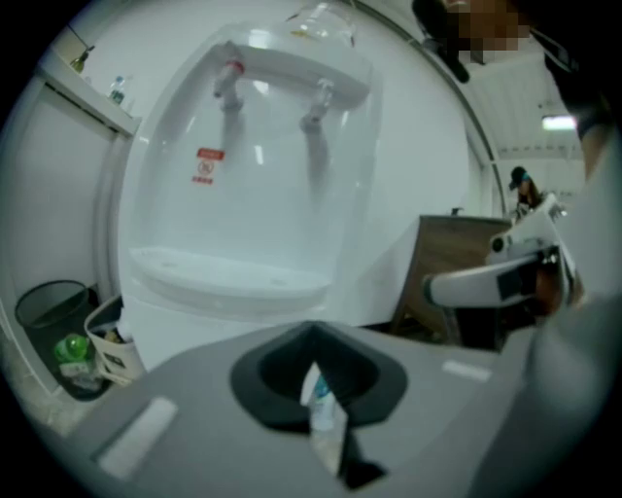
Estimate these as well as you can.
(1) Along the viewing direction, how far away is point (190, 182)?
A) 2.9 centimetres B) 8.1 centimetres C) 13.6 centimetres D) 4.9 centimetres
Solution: C)
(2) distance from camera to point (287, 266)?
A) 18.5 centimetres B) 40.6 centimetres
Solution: A)
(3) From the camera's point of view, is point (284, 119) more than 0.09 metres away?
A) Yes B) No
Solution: A)
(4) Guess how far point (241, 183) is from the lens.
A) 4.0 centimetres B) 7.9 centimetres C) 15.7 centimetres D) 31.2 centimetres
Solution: C)
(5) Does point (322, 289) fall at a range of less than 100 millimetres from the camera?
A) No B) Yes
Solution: A)
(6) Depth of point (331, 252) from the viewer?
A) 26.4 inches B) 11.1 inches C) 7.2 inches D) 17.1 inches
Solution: C)
